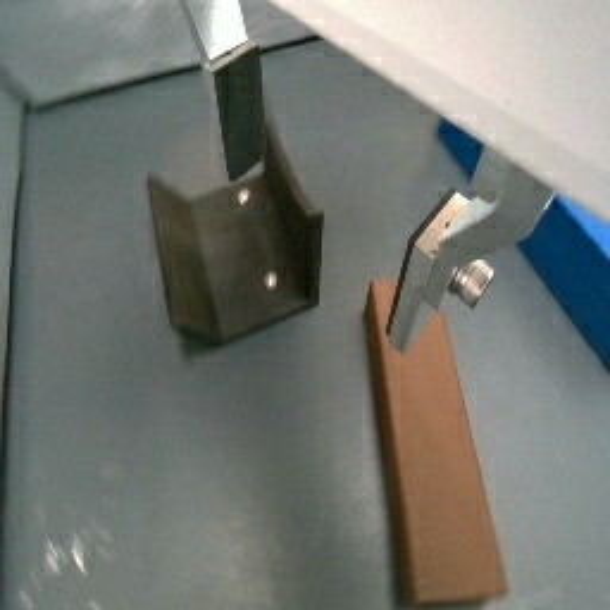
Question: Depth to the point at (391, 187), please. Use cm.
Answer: 35 cm.

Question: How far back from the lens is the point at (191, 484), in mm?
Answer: Somewhere near 232 mm.

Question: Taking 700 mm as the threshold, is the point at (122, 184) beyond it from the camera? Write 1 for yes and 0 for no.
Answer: 0

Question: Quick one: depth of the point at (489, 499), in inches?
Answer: Close to 9 in.

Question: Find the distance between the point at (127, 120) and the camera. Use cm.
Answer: It's about 40 cm away.

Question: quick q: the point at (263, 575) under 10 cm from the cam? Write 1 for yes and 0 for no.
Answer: 0

